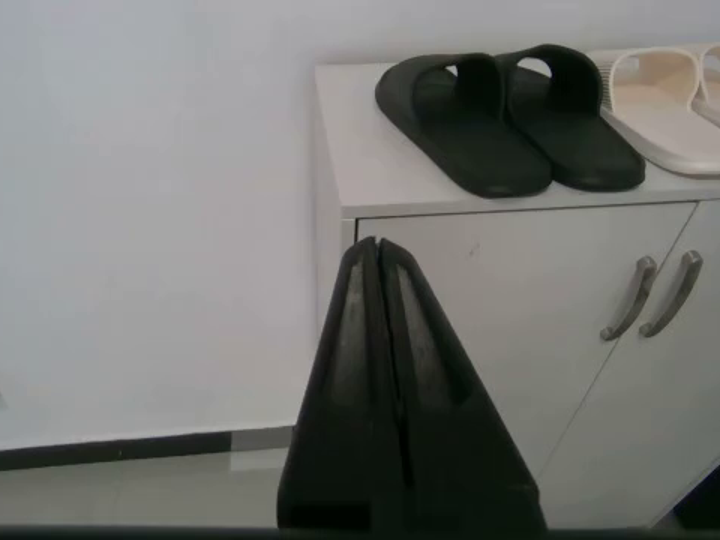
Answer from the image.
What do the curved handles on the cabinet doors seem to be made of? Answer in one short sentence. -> They seem to be made of metal.
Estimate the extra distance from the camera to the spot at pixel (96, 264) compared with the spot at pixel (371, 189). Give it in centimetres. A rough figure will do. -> 31 cm more distance.
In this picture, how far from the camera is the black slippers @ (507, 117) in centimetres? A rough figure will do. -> Depth: 36 cm.
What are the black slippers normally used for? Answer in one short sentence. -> They are worn on the feet for walking around.
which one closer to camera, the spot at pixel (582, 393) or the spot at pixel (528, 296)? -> That would be the spot at pixel (528, 296).
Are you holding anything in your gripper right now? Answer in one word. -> No
